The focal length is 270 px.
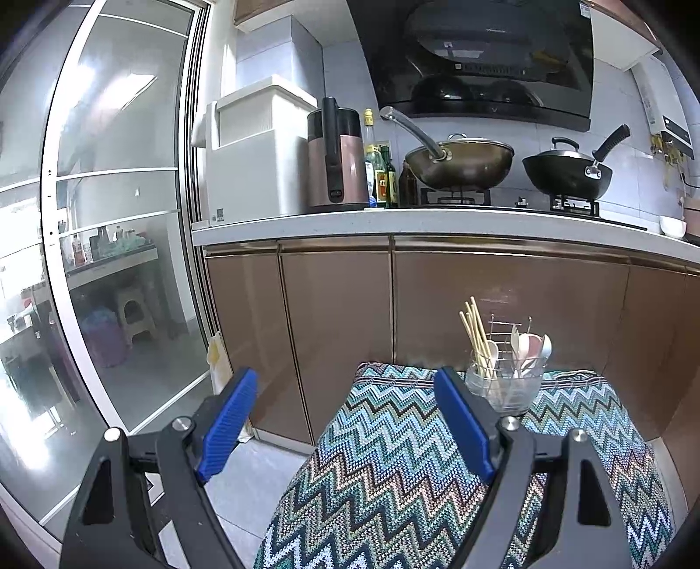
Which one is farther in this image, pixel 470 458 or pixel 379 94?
pixel 379 94

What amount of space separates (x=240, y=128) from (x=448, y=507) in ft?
2.818

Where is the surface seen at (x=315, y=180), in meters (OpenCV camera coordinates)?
(-0.072, -0.258, 0.570)

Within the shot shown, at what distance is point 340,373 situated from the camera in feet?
2.164

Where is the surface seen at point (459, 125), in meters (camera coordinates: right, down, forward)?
(0.441, -0.659, 0.830)

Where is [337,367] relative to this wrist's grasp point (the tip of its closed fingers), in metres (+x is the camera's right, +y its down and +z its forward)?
(-0.023, 0.147, 0.527)

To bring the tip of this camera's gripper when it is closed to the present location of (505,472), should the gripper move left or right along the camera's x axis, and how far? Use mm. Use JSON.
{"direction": "right", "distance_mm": 43}

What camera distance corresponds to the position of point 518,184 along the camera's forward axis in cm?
82.8

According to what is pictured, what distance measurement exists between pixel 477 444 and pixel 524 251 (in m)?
0.482

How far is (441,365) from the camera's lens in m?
0.564

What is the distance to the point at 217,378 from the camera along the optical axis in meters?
0.869

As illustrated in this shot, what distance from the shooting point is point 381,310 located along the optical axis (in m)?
0.568

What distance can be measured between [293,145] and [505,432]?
67.5cm

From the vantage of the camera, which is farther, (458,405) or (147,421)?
(147,421)

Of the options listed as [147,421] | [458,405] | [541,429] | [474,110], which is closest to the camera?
[458,405]

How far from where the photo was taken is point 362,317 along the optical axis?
1.930 ft

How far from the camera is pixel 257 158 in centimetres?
54.7

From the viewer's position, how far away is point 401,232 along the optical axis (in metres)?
0.494

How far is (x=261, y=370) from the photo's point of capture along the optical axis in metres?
0.756

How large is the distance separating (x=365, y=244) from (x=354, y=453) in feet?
1.256

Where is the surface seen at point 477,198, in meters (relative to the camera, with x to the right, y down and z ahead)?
(0.393, -0.288, 0.700)

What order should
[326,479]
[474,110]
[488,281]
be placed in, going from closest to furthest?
[326,479] < [488,281] < [474,110]

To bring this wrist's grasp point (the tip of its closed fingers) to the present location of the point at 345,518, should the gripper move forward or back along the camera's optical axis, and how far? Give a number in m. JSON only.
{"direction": "forward", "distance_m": 0.120}

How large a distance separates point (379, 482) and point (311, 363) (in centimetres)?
40.9

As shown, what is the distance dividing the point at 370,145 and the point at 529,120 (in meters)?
0.671

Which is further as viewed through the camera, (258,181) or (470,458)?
(258,181)

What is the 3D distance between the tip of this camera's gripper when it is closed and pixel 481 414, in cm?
7.1
